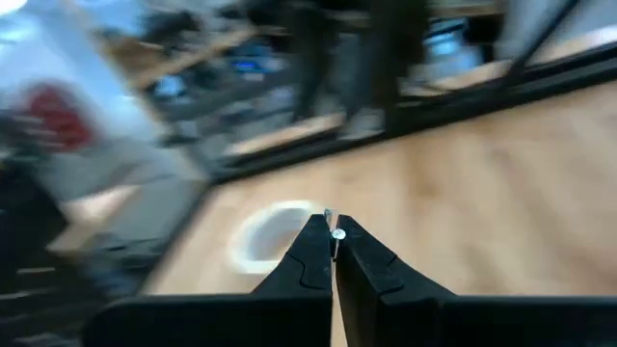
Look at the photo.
depth of point [281, 205]
Reply in plain English.
The depth is 0.40 m.
What depth would a depth sensor at the camera report for point [20, 72]? Reply in plain English.
It's about 2.95 m away.
Which one is closer up, point [549, 267] or point [67, 51]? Reply in plain English.
Point [549, 267], by the look of it.
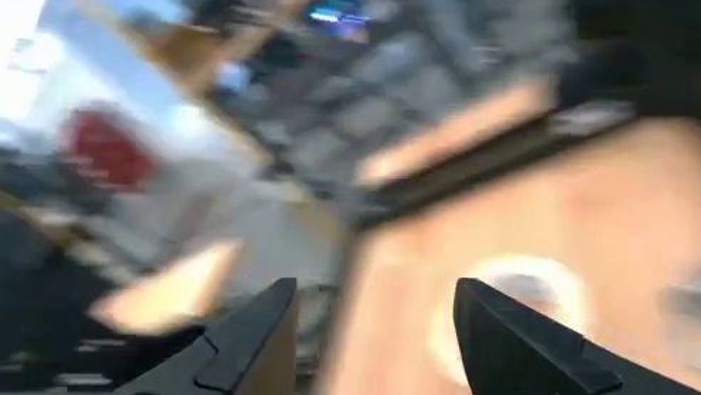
depth of point [511, 42]
Reply in plain English.
The depth is 2.53 m.
What depth would a depth sensor at the camera report for point [561, 264]? Reply in plain English.
It's about 0.39 m away.
Which one is closer up, point [448, 238] or point [50, 88]? Reply in plain English.
Point [448, 238], by the look of it.
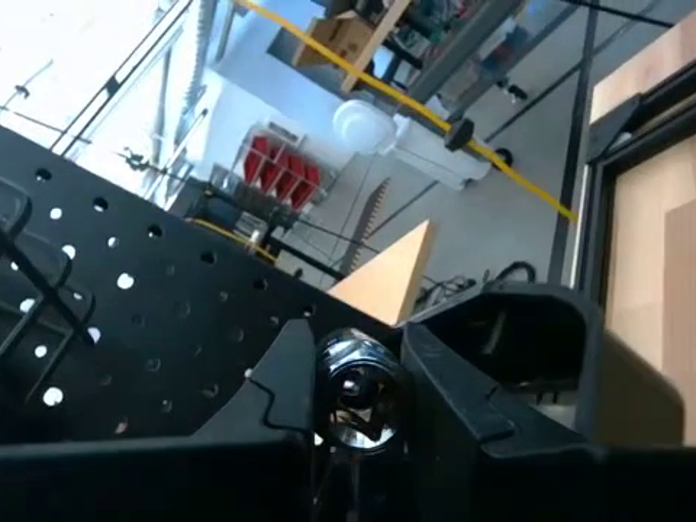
depth of point [31, 170]
Reply in plain English.
The depth is 0.19 m.
What depth would a depth sensor at the camera report for point [28, 158]? Reply in plain English.
It's about 0.19 m away.
Which one is closer up, point [135, 341] or point [103, 137]? Reply in plain English.
Point [135, 341], by the look of it.
